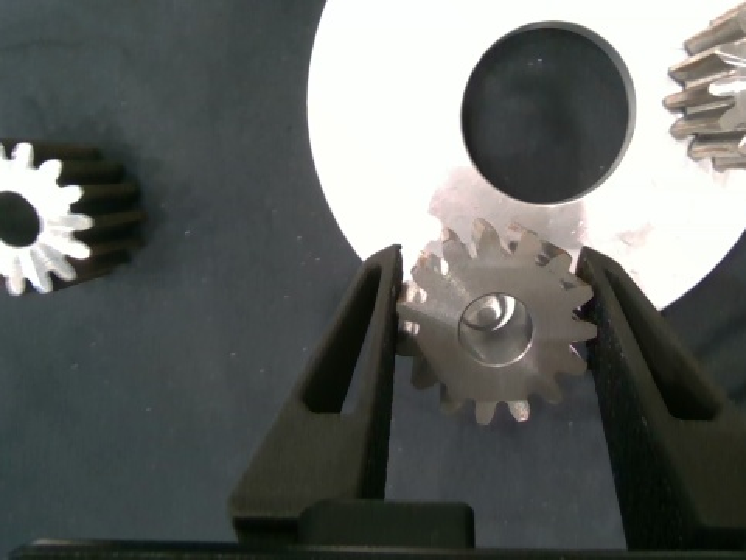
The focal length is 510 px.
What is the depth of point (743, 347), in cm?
16.5
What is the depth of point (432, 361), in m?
0.104
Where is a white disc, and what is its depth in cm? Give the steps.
Position in the image: (665, 215)
Opposite edges: (313, 154), (686, 154)
Apparent span = 686 - 313 = 373 px
Real span: about 10.5 cm
Distance = focal length * real span / apparent span = 510 * 10.5 / 373 = 14.4 cm
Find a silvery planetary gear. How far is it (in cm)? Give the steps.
Position in the image: (44, 204)
Opposite edges: (45, 143), (45, 293)
Apparent span = 293 - 143 = 150 px
Real span: about 4.0 cm
Distance = focal length * real span / apparent span = 510 * 4.0 / 150 = 13.6 cm
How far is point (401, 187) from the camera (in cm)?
14.6
